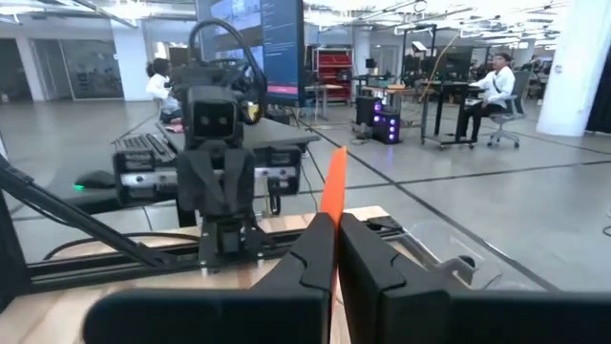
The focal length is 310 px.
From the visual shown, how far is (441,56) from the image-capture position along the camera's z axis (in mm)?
4564

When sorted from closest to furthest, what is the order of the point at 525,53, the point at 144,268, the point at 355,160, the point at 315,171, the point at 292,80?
1. the point at 144,268
2. the point at 292,80
3. the point at 315,171
4. the point at 355,160
5. the point at 525,53

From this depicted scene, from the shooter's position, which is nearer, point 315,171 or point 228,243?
point 228,243

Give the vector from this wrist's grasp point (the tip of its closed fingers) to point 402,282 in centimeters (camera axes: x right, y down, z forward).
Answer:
(0.9, 0.3, -4.8)

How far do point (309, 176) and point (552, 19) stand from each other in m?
5.38

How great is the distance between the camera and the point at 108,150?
3.610 ft

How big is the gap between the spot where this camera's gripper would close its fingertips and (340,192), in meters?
0.01

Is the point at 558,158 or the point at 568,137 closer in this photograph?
the point at 558,158

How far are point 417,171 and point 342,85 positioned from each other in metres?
2.78

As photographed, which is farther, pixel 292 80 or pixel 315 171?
pixel 315 171

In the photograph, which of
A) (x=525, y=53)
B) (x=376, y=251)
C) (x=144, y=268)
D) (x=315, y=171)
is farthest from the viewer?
(x=525, y=53)

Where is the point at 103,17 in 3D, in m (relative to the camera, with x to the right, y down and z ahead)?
(-3.384, -2.599, 5.165)

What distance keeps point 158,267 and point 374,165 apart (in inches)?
139.32

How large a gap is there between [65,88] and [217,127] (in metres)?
6.63

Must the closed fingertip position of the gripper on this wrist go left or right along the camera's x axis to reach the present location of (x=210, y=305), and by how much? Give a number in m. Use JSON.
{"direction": "left", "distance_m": 0.021}

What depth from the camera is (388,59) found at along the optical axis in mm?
5641

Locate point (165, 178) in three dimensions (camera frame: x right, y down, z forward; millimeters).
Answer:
(-139, 5, 307)

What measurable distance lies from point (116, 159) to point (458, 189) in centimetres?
345.9

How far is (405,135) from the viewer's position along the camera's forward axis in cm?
534.4

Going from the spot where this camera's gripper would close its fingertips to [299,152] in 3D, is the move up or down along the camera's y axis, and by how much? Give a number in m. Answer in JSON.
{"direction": "up", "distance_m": 0.042}

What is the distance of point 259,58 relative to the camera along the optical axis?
0.91 metres

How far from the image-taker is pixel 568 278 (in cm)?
194.0

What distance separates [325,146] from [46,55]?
4.92 metres

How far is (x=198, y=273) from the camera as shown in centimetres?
58.2

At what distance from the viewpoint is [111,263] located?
0.59 m

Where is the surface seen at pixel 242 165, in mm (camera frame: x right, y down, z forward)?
(-61, -7, 301)

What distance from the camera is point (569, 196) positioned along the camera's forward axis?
308.7cm
